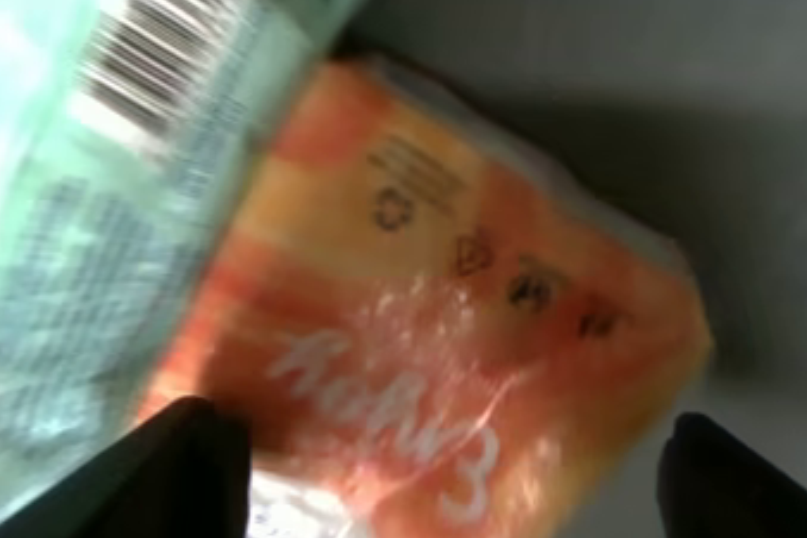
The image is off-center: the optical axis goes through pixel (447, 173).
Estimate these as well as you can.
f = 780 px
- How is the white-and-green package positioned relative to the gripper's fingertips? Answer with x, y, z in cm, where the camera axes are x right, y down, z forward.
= (-4.7, -5.2, 0.0)
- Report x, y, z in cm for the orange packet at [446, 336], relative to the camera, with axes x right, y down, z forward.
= (0.0, 1.9, 9.1)
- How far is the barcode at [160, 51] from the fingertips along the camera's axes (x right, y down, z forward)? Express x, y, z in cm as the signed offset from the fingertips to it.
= (-3.4, -4.9, 0.0)
